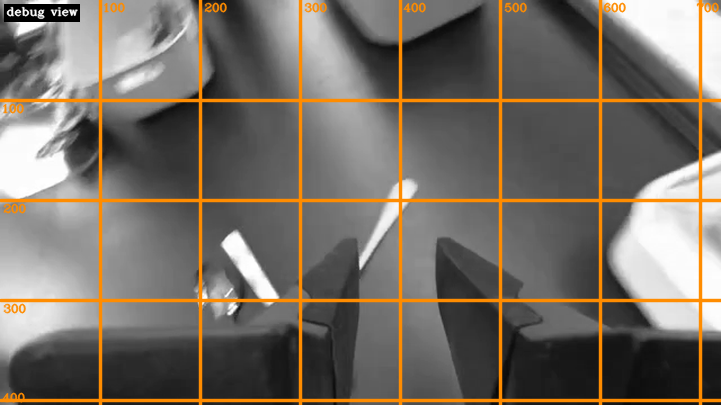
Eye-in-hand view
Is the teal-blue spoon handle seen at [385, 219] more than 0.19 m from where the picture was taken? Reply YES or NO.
YES.

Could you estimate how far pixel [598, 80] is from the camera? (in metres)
Roughly 0.362 m.

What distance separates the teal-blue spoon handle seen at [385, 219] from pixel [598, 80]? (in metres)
Roughly 0.255 m.

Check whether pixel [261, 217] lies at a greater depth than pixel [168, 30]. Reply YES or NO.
NO.

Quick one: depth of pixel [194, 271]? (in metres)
Roughly 0.352 m.

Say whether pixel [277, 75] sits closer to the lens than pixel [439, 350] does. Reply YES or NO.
NO.

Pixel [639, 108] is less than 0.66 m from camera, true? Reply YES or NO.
YES.

